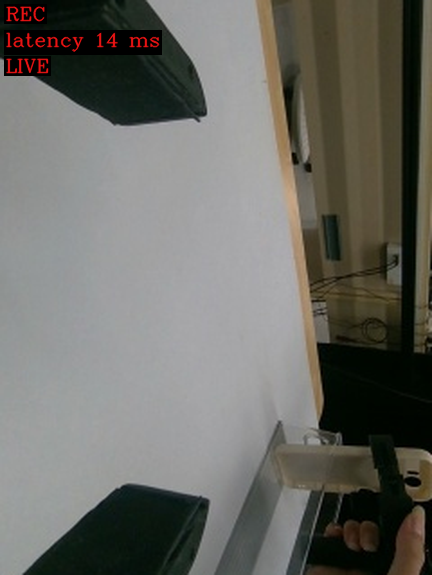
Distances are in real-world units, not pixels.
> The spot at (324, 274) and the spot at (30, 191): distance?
Roughly 1.636m in a straight line.
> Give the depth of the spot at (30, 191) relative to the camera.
Somewhere near 0.172m.
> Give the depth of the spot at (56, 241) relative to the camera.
0.188m.
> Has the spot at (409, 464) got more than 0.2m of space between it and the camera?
Yep
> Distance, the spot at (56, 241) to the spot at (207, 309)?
Looks like 0.155m.
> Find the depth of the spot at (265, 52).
The camera is 0.404m from the spot at (265, 52).
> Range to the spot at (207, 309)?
Approximately 0.319m.
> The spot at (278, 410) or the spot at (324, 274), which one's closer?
The spot at (278, 410) is the nearer one.
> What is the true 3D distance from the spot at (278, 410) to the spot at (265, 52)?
It's about 0.412m.
